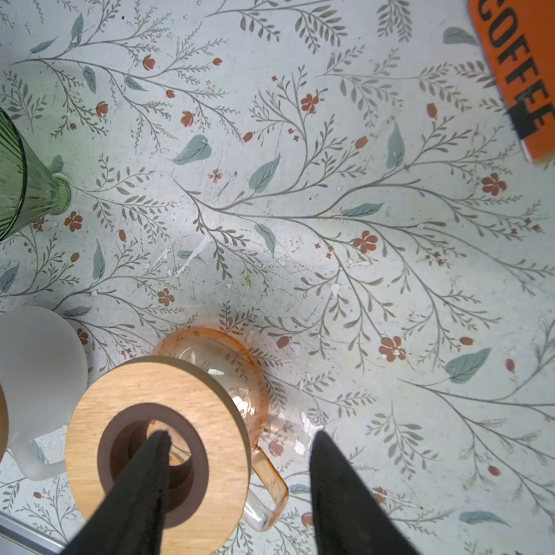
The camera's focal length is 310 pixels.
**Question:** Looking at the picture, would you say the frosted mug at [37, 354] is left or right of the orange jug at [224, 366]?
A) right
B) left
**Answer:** B)

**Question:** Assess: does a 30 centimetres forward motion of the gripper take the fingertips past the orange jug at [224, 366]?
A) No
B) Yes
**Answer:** B)

